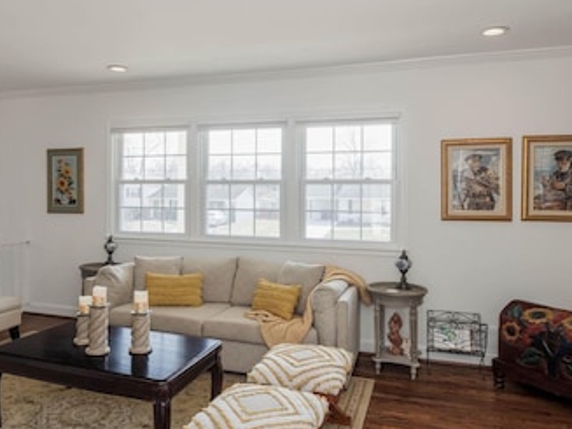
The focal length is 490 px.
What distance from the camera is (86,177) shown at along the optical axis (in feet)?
17.2

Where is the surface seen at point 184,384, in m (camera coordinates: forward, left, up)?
(2.72, 0.57, -0.94)

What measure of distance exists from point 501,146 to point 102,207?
3.93 meters

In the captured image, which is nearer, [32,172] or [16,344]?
[16,344]

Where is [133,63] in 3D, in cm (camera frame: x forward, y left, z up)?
(422, 137, 135)

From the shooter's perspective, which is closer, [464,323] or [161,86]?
[464,323]

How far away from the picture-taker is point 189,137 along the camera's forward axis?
16.3 ft

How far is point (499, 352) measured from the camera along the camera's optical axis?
3.89 metres

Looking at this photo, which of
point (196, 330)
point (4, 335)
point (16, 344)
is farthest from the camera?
point (4, 335)

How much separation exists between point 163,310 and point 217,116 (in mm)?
1972

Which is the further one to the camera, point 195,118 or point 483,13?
point 195,118

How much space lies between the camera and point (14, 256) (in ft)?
18.0

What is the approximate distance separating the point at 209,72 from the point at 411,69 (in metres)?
1.84

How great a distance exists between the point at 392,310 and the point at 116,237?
9.64 ft

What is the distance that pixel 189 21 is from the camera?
3173 mm

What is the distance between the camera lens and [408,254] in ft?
14.5

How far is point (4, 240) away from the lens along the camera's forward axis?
5.57 metres

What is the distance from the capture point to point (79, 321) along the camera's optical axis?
3.06 metres

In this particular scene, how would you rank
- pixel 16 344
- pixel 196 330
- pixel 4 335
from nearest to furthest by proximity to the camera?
pixel 16 344 → pixel 196 330 → pixel 4 335

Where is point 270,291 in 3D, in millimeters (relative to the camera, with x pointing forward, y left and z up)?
(4076, 148, -626)

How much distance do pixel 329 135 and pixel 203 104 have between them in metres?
1.31

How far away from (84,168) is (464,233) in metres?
3.88

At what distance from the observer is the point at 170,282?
4247 millimetres
